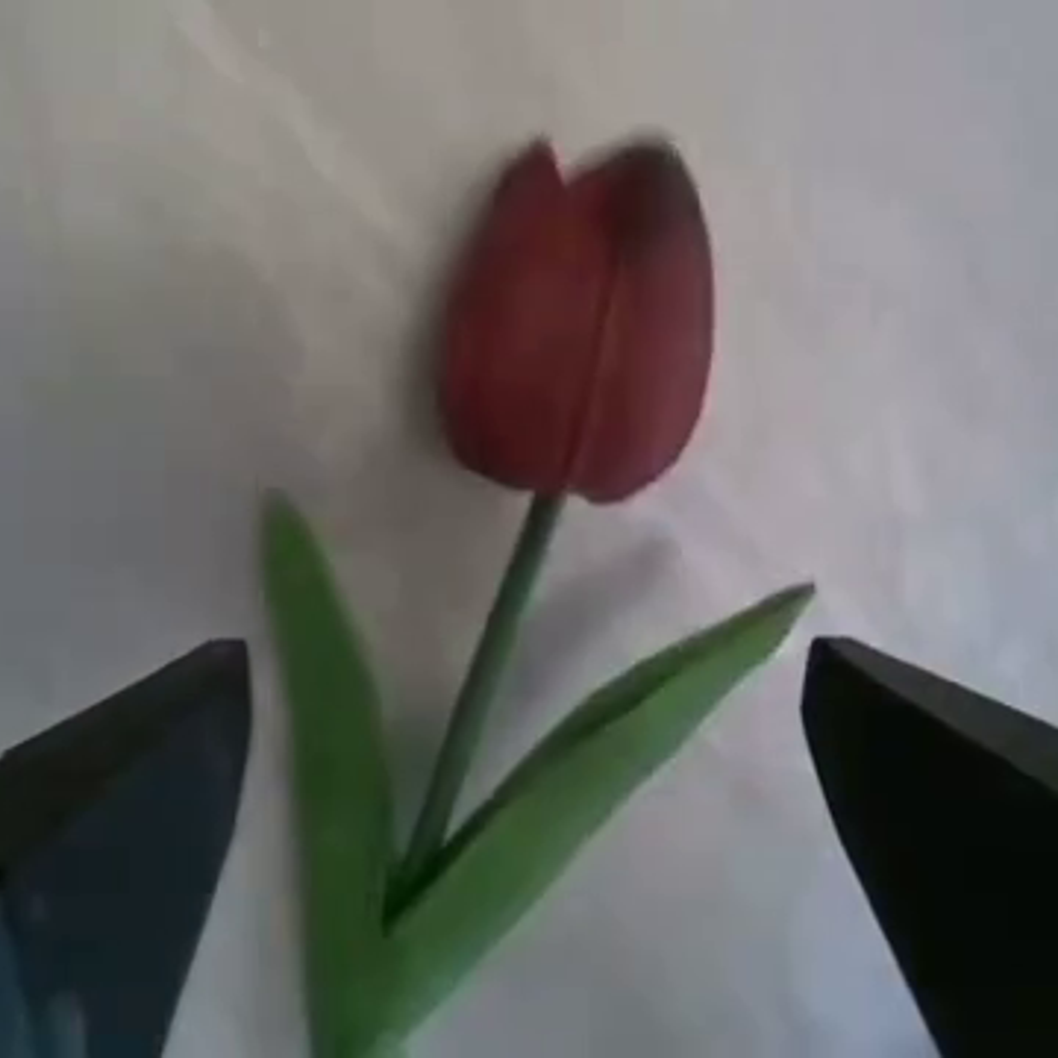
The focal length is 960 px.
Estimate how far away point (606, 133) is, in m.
0.150
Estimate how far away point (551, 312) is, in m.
0.138
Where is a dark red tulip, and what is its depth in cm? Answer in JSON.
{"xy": [577, 286], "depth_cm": 13.8}
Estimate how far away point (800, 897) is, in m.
0.184
